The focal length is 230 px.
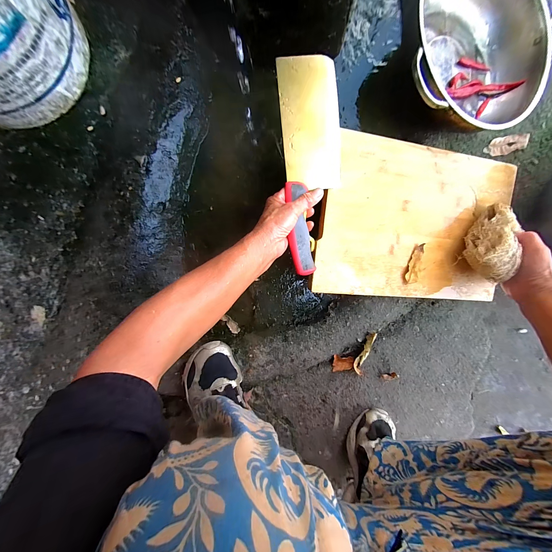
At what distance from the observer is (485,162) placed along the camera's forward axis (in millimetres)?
422

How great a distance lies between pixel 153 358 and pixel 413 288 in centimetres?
42.1

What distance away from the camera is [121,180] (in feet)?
1.26

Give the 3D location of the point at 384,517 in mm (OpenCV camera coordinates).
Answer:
(130, 289, 280)

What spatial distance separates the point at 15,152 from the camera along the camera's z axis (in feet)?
1.31

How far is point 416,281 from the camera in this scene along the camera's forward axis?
0.41 metres

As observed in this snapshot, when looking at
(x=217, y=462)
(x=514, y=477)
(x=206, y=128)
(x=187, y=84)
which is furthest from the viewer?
(x=206, y=128)

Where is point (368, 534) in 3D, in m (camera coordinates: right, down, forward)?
(0.095, 0.266, 0.240)

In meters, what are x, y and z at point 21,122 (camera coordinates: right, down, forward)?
(-0.418, -0.252, 0.384)

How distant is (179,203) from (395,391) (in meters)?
0.58

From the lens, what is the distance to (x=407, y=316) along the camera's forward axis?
480 millimetres

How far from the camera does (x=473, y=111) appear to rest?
43.3 centimetres

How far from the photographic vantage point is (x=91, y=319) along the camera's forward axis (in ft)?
1.28

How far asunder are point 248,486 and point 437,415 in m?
0.57

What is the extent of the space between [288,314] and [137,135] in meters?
0.41

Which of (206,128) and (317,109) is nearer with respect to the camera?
(317,109)

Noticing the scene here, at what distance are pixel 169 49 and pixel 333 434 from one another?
0.77 m

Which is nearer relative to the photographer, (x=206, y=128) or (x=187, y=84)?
(x=187, y=84)

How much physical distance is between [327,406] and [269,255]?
0.37 metres

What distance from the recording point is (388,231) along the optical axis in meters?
0.40

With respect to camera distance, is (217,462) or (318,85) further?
(318,85)

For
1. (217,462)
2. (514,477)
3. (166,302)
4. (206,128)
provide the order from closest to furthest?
1. (217,462)
2. (166,302)
3. (514,477)
4. (206,128)

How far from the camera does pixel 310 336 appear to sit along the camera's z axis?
1.503ft
